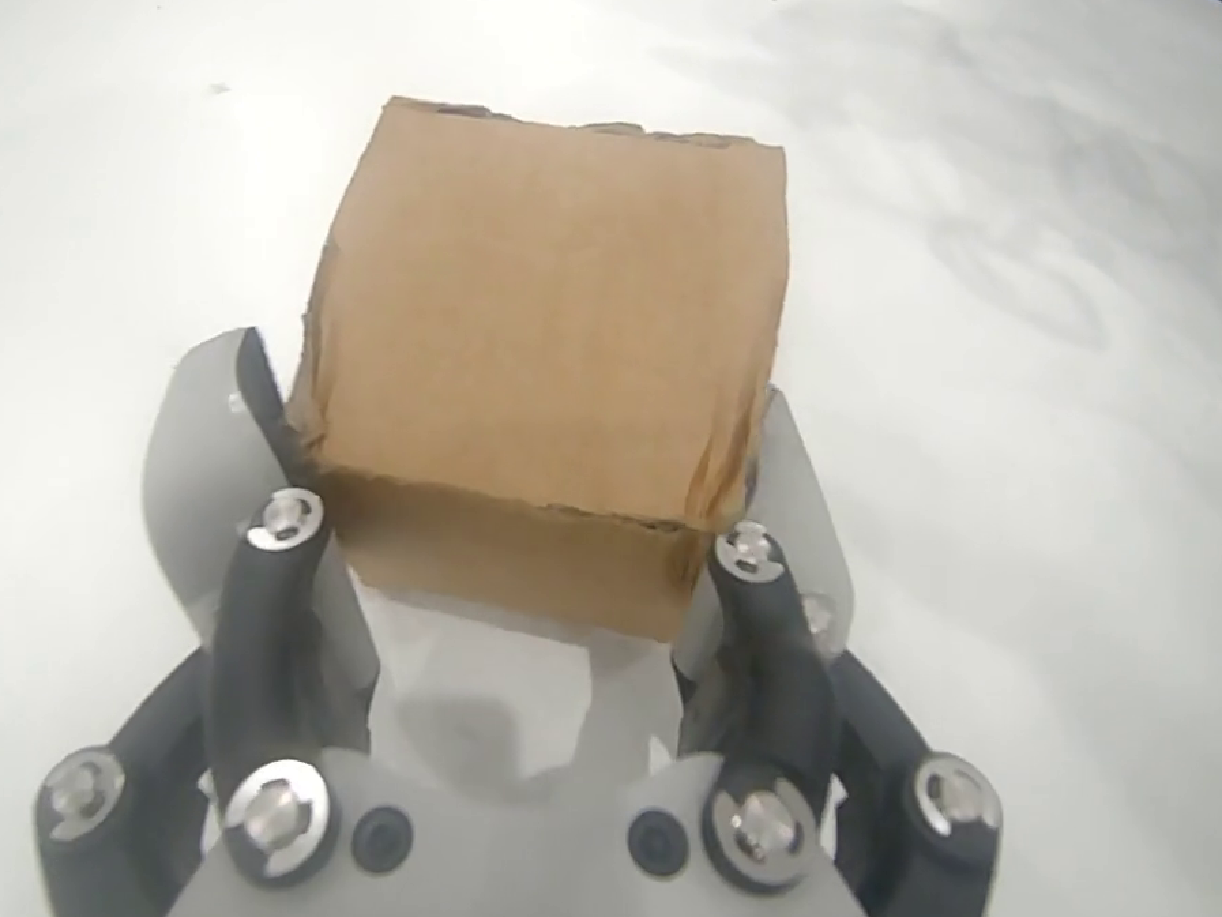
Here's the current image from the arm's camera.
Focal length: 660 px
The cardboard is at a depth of 10 cm.
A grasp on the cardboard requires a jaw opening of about 7 cm.
